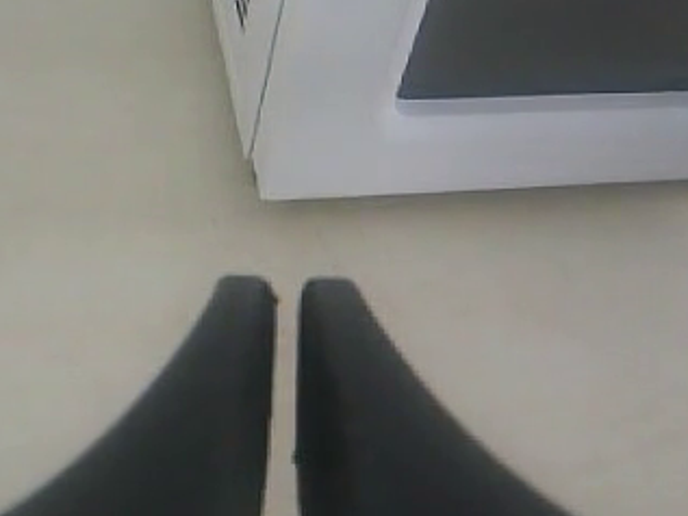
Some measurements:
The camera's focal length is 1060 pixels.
Query: Does the camera see point (x=413, y=436) from a shorter distance than point (x=9, y=415)? True or false?
Result: true
Query: Camera distance of point (x=376, y=447)? Use inches. Tell me briefly.
Result: The depth is 3.1 inches.
Query: Work out how far point (x=200, y=196) is from the camera's viewpoint. Use inches. Tell me briefly.
Result: The depth is 20.6 inches.
Query: So how far away from us is point (x=552, y=395) in this picture? Use inches. Tell me briefly.
Result: The depth is 19.4 inches.
Query: how far away is point (x=652, y=423) from the camera in this shot
Use inches. Tell me briefly.
Result: Roughly 19.5 inches from the viewpoint.
Query: distance camera point (x=120, y=356)
Use inches. Tell me briefly.
Result: It's about 18.2 inches away.
Query: Could you tell me how far apart point (x=552, y=395) and point (x=9, y=415) really are? Use inches. Tell me briefly.
Result: 9.2 inches or so.
